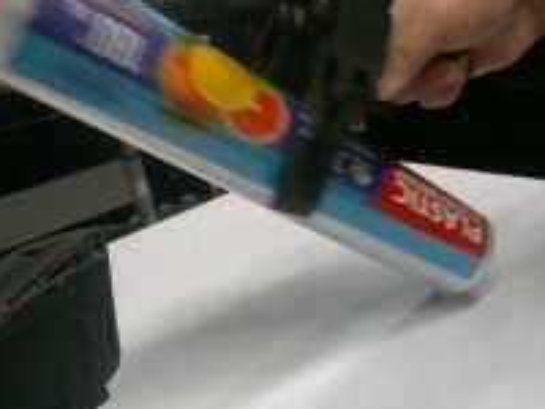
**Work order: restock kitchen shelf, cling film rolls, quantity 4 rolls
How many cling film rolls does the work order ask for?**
4 rolls

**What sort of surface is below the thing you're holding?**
A plain white surface

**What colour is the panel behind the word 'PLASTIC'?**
The panel is red.

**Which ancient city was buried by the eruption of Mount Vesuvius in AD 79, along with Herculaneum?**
Pompeii was buried along with Herculaneum.

**Between point x=505, y=55 and point x=25, y=25, which is further from where the shot was taken? Use a full sentence.**
Between point x=25, y=25 and point x=505, y=55, the greater distance from the camera belongs to point x=505, y=55.

**Estimate the distance that separates point x=25, y=25 and the tube seen at x=126, y=55. Report lengths in cm. No need to be exact. Use a full sentence.**
The tube seen at x=126, y=55 lies at a distance from point x=25, y=25 of about 4 cm.

**Depth reading at point x=450, y=6? Report lengths in cm. No need to be exact. Tell me briefly.**
In camera coordinates, point x=450, y=6 has a depth of 31 cm.

**So how far away from us is point x=314, y=361 in this picture? Report lengths in cm. No need to be exact. Use a full sentence.**
Seen from the camera, point x=314, y=361 lies at a depth of 37 cm.

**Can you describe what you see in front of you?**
A long printed roll or box with pictures of citrus fruit is held at a slant by a dark gripper, with one end near a white surface. A person's hand is visible at the upper right. The background is mostly dark, and a dark object sits at the lower left.

